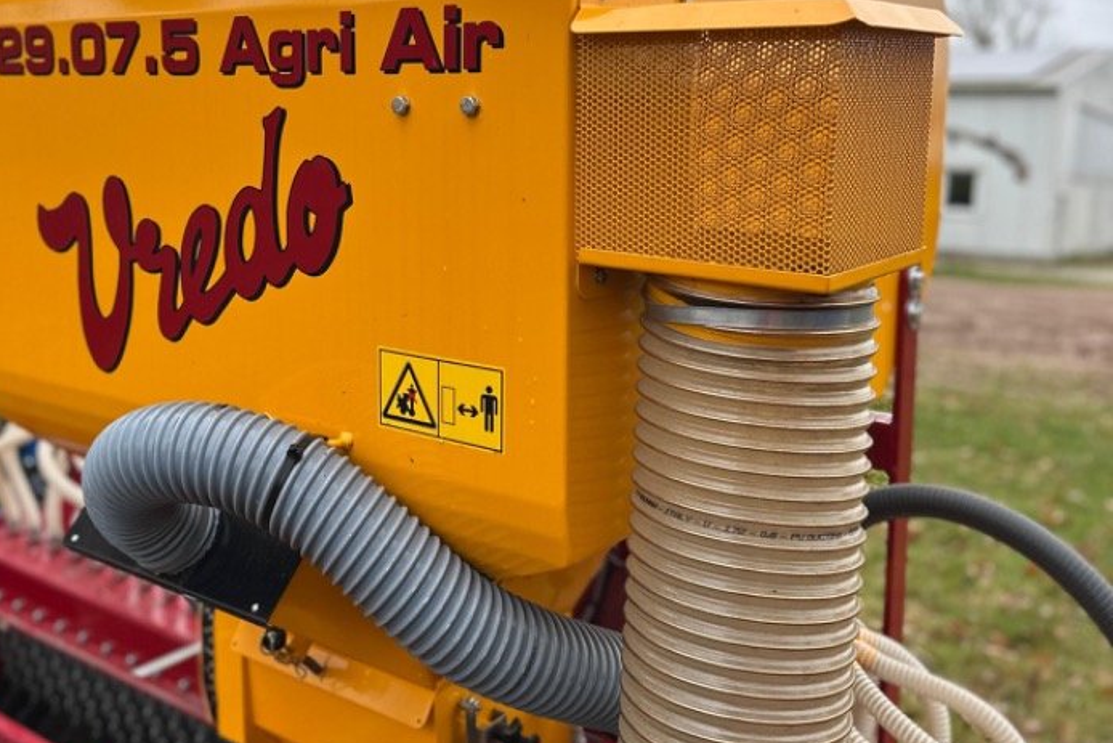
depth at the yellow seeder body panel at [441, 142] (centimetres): 136
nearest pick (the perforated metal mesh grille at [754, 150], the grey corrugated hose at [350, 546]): perforated metal mesh grille
